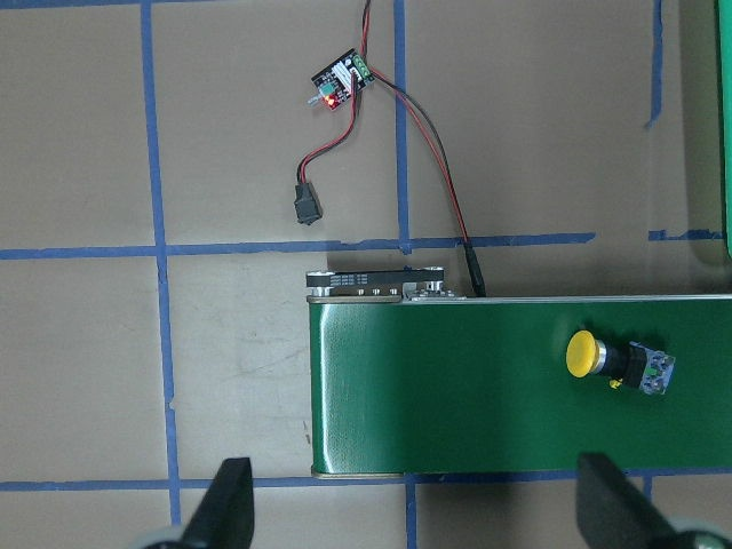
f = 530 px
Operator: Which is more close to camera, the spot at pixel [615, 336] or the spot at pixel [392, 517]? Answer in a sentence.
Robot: Between the spot at pixel [615, 336] and the spot at pixel [392, 517], the one closer to the camera is the spot at pixel [615, 336].
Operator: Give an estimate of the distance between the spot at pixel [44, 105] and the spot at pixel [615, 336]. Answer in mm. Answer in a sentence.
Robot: Going straight from the spot at pixel [44, 105] to the spot at pixel [615, 336] covers 568 millimeters.
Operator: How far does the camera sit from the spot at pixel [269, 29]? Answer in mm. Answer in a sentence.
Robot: The camera sees the spot at pixel [269, 29] at a depth of 501 millimeters.
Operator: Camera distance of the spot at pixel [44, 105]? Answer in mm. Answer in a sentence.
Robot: Relative to the camera, the spot at pixel [44, 105] sits at a depth of 509 millimeters.
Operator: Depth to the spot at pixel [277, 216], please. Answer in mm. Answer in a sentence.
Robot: From the viewpoint of this photo, the spot at pixel [277, 216] is 517 millimeters away.
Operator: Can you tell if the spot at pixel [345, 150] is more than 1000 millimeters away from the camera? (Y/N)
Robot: N
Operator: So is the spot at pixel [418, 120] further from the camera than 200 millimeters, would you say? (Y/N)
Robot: Y
